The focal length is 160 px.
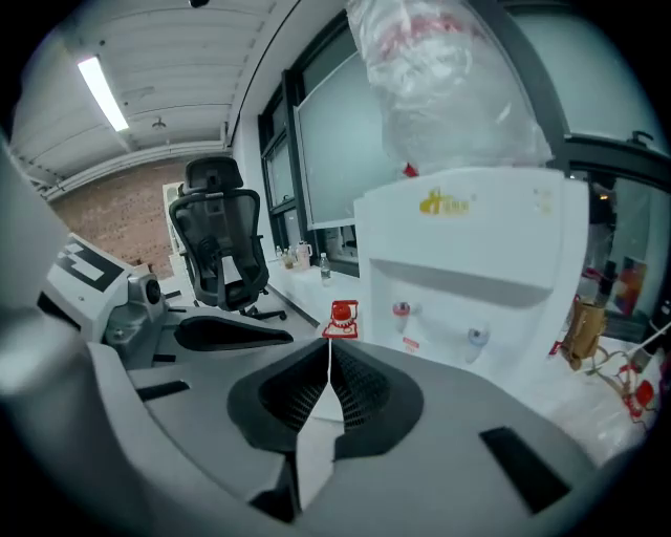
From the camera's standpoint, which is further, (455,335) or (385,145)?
(385,145)

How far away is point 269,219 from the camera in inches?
84.70

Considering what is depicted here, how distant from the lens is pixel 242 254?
0.925 metres

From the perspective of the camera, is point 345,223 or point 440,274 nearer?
point 440,274

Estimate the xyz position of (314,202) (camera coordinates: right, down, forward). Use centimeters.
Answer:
(-18.5, -56.2, 137.3)

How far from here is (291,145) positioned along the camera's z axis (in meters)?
1.240

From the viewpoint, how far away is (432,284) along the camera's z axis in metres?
0.206

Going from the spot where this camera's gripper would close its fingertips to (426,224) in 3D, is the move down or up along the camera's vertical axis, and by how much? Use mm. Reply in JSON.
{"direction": "up", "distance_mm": 100}

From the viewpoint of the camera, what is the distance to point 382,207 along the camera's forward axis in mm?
209

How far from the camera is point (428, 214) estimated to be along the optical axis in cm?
16.1

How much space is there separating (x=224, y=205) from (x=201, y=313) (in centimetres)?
88.5

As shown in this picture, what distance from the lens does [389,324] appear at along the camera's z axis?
0.283 metres

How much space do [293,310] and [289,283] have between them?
1.016ft

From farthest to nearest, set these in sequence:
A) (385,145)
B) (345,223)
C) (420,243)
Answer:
(345,223) > (385,145) > (420,243)

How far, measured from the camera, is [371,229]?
235 mm

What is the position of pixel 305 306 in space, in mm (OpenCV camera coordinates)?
(-237, 343, 1263)

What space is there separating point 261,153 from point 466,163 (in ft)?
8.357

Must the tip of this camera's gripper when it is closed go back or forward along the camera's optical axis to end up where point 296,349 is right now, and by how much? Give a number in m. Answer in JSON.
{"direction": "back", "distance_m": 0.020}

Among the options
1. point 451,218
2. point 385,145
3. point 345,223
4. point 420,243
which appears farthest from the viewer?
point 345,223

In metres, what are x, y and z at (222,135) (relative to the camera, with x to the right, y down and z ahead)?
(-1.957, -2.266, 1.962)

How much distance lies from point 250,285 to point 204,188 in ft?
2.012

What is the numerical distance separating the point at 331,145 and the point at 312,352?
131.9cm

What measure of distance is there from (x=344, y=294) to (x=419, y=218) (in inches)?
30.25

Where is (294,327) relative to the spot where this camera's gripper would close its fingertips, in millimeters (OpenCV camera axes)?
(-333, 475, 1153)

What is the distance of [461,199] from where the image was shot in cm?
12.8

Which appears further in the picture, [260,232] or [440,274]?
[260,232]

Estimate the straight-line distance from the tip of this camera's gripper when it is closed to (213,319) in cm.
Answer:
11.0
